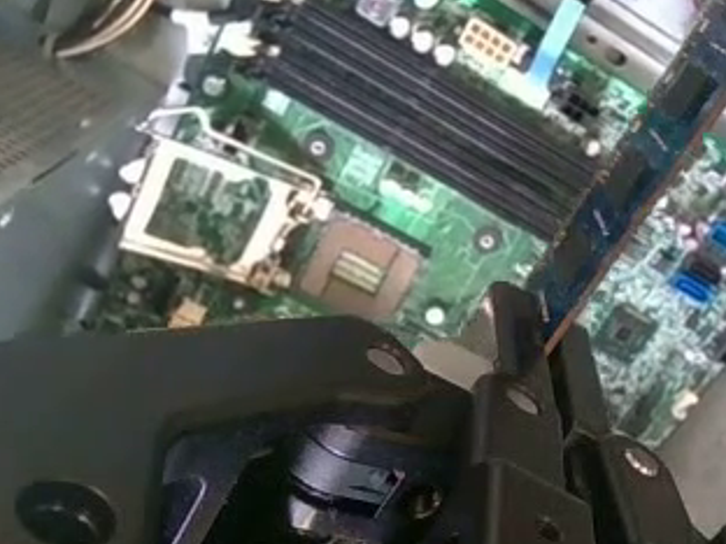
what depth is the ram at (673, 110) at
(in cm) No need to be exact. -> 14 centimetres
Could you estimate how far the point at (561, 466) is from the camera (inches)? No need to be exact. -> 4 inches
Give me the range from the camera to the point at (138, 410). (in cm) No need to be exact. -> 9 centimetres
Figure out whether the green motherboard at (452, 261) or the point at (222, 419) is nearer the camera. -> the point at (222, 419)
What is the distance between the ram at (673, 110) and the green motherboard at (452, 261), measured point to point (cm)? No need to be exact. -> 24 centimetres
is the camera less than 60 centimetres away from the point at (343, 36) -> yes
